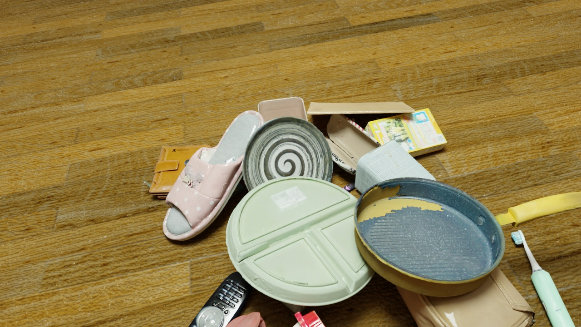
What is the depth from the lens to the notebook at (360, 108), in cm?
88.9
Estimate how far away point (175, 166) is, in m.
0.824
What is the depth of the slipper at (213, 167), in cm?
74.0
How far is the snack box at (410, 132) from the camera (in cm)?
83.1
